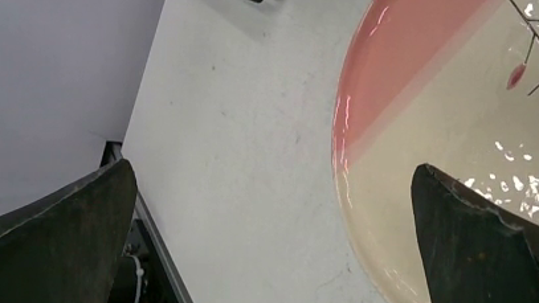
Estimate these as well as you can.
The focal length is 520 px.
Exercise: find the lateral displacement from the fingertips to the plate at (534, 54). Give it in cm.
Right 11.0 cm.
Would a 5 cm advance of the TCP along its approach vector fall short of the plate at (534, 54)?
Yep.
